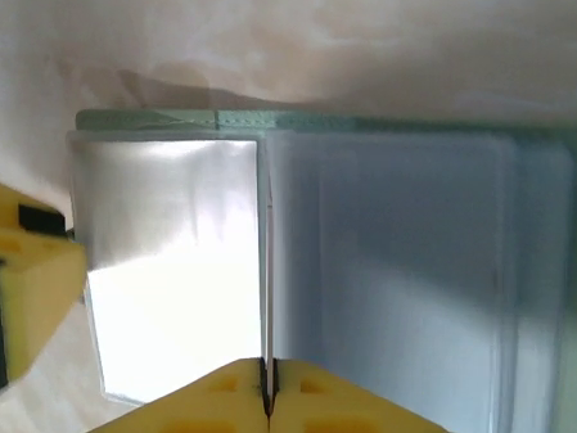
Report the point-to-point distance between the spot at pixel (226, 321) and the spot at pixel (163, 219). (Unit: metres) Number only. 0.036
Report the depth value at the spot at pixel (226, 321). (Unit: metres) Number only. 0.150
Does the spot at pixel (270, 5) lie farther from the camera than the spot at pixel (52, 194)? No
Distance between the spot at pixel (108, 84) and the spot at pixel (52, 194) please
(Unit: metres) Number only. 0.061
Depth of the spot at pixel (103, 34) from the viewer, in metres? Number only. 0.166
